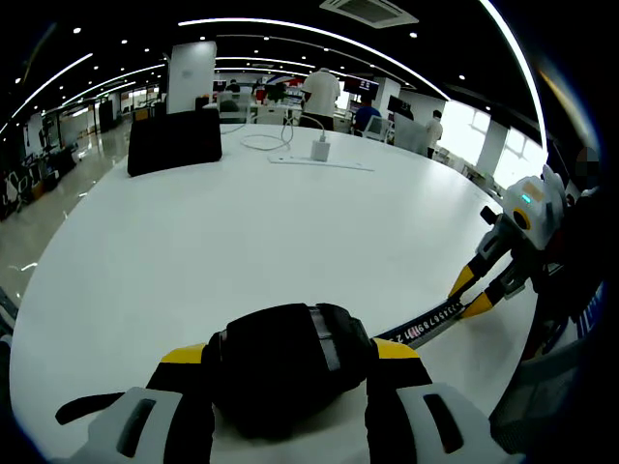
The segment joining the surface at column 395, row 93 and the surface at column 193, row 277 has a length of 6.435 meters.
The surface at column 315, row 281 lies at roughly 0.201 meters from the camera.
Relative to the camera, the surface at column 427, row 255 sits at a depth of 0.265 meters.
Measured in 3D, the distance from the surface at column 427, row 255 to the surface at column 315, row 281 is 0.189 meters.
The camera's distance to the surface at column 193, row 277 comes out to 0.179 meters.
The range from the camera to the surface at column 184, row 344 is 0.130 meters.
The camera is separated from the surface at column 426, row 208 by 0.405 meters.
